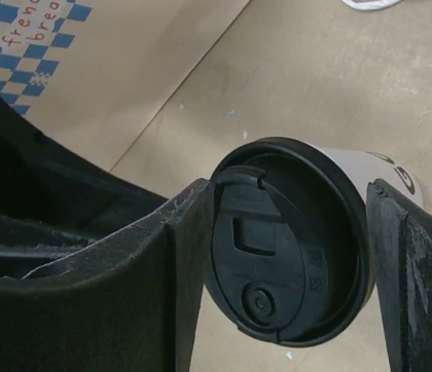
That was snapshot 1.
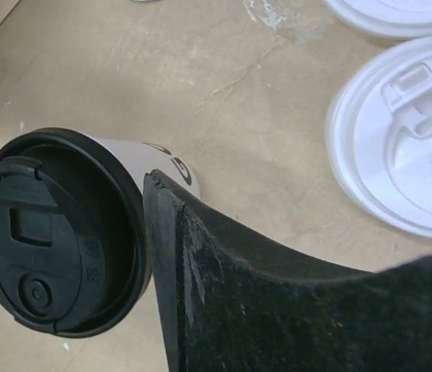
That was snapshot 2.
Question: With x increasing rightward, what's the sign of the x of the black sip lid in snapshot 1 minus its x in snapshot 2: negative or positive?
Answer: Positive

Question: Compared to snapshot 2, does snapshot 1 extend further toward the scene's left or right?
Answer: Left

